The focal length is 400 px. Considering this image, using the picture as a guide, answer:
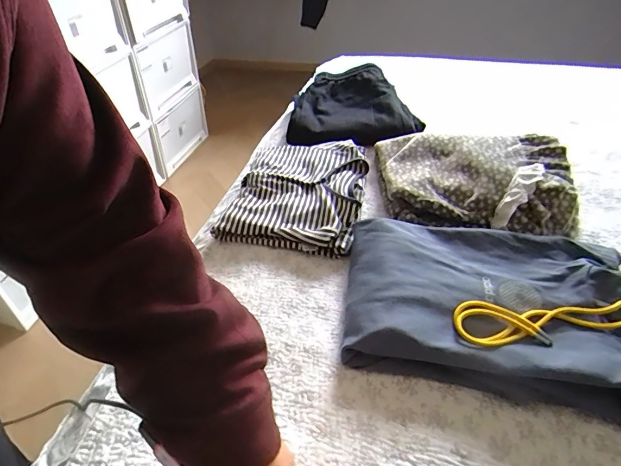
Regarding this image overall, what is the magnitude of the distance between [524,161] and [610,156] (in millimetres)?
248

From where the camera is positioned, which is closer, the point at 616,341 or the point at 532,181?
the point at 616,341

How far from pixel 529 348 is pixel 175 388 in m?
0.38

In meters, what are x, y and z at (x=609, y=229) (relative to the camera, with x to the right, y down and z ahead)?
(0.463, -0.006, 0.680)

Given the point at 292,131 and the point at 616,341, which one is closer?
the point at 616,341

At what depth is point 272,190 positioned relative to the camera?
0.69 m

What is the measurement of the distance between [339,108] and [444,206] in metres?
0.41

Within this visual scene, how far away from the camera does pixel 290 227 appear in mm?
614

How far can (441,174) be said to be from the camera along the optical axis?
677mm

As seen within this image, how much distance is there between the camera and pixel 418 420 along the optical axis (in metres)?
0.42

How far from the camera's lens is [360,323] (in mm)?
474

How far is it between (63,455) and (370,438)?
320 millimetres

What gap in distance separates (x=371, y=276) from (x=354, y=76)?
64.0cm

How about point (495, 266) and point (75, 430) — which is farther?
point (495, 266)

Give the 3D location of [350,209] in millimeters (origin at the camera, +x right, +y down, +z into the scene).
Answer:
(60, -35, 626)

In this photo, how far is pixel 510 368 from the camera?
1.437ft

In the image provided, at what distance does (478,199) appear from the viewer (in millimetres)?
642

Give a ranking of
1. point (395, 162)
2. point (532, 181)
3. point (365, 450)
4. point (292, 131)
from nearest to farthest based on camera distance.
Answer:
point (365, 450)
point (532, 181)
point (395, 162)
point (292, 131)

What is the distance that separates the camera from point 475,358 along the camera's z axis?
444mm

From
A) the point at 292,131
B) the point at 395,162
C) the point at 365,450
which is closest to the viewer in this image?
the point at 365,450

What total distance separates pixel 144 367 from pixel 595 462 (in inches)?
16.61

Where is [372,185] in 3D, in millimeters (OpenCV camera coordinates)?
(110, -86, 749)

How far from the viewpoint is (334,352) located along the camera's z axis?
482 mm
